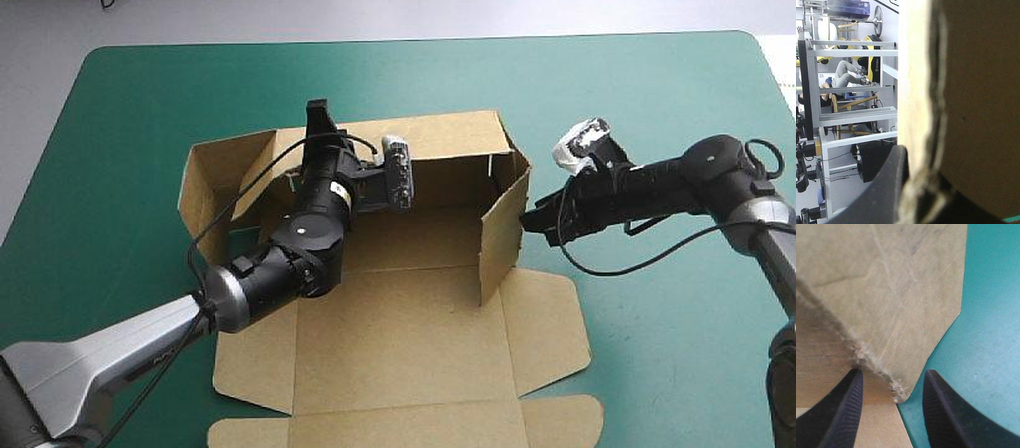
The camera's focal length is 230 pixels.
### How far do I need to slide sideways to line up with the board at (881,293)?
left: 0.5 cm

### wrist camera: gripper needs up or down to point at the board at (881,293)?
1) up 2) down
1)

